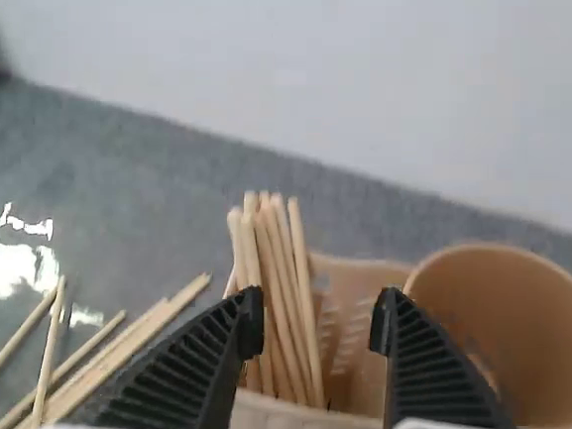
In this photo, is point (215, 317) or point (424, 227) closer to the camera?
point (215, 317)

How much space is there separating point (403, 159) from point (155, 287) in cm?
27.6

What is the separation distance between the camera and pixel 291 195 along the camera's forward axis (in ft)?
1.44

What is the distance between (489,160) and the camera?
16.98 inches

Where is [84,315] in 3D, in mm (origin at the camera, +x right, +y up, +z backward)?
(-153, -77, -347)

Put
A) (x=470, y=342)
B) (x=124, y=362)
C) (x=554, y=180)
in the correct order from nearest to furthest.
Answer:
(x=470, y=342) < (x=124, y=362) < (x=554, y=180)

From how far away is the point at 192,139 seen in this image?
19.03 inches

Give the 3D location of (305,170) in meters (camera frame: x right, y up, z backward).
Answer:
(0.021, 0.045, -0.463)

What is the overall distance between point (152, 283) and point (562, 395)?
294mm

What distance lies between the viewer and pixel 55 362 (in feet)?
1.06

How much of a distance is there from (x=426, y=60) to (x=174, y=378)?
36.3 cm

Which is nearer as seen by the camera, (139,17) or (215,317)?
(215,317)

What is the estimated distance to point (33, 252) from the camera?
380 millimetres

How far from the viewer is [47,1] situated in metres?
0.48

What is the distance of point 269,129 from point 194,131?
0.266ft

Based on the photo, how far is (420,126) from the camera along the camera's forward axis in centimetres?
42.9

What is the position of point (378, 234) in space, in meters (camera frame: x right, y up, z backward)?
(0.086, -0.019, -0.415)

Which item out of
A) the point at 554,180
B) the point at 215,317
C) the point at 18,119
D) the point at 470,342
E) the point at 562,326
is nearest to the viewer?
the point at 215,317

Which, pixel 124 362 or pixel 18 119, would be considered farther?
pixel 18 119

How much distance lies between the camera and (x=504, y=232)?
0.43 m

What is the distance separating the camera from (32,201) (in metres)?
0.41

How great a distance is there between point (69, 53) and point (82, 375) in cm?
37.3

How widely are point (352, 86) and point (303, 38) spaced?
2.49 inches
